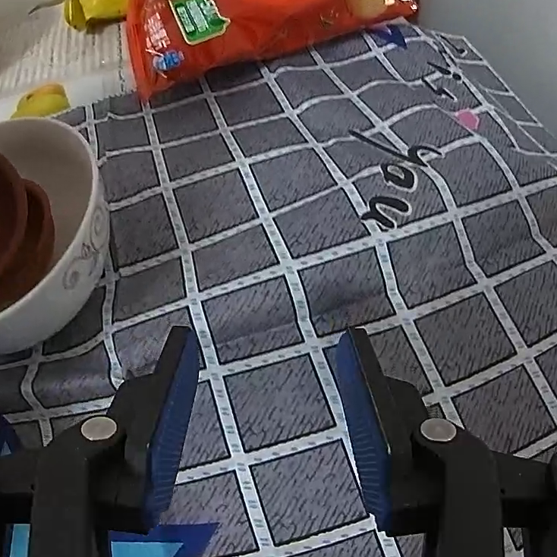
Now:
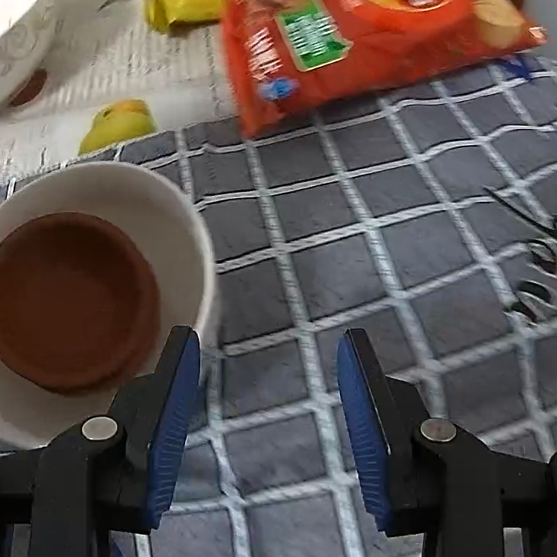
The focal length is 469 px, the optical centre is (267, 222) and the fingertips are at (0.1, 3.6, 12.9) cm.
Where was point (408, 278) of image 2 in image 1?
[275, 201]
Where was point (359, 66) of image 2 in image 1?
[238, 39]
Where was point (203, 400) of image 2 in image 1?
[99, 312]
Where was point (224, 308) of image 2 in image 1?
[118, 238]
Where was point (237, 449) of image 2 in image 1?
[124, 344]
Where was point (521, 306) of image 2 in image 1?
[376, 215]
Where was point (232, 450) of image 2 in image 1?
[119, 345]
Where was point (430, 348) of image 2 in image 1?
[291, 251]
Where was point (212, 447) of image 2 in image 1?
[104, 346]
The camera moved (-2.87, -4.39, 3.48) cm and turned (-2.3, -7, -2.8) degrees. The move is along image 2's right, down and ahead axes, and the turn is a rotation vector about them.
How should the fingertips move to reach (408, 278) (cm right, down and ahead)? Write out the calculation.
Match in image 1: (275, 201)
Lens distortion: small
Corrected for the turn = (275, 201) rotated by (2.3, 7, 2.8) degrees = (334, 184)
Shift in y = 184 - 278 = -94 px
Pixels from centre = 184 - 222 = -38 px
Depth = (focal length * move down - pixels from centre * move ahead) / shift = (469 * (-4.39) - (-38) * 3.48) / (-94) = (-2058.91 - (-132.24)) / (-94) = -1926.67 / (-94) = 20.5 cm
Right of the camera: about 6.4 cm
Down from the camera: about 2.5 cm
Offset = (right, down, depth) - fingertips = (6.4, 2.5, 20.5) - (0.1, 3.6, 12.9) = (6.3, -1.1, 7.6) cm
Would the fingertips close on that exact spot? no
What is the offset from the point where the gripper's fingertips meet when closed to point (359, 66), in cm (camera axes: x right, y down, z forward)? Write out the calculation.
Match in image 1: (238, 39)
Lens distortion: too large to triangulate
Depth: about 24.3 cm
Right of the camera: about 5.0 cm
Down from the camera: about -8.6 cm
Offset = (right, down, depth) - fingertips = (5.0, -8.6, 24.3) - (0.1, 3.6, 12.9) = (4.9, -12.2, 11.4) cm
Would the fingertips close on that exact spot? no
